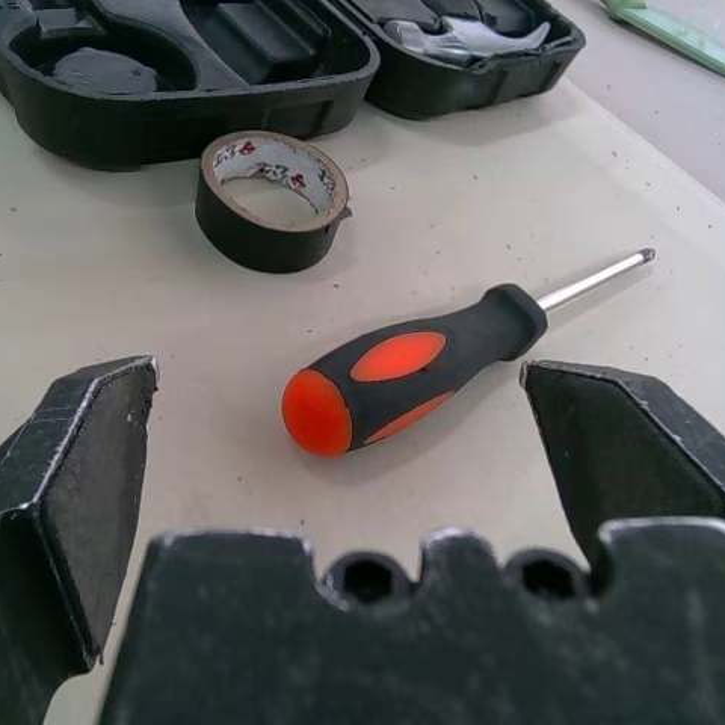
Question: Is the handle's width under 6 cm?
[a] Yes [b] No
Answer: [a] Yes

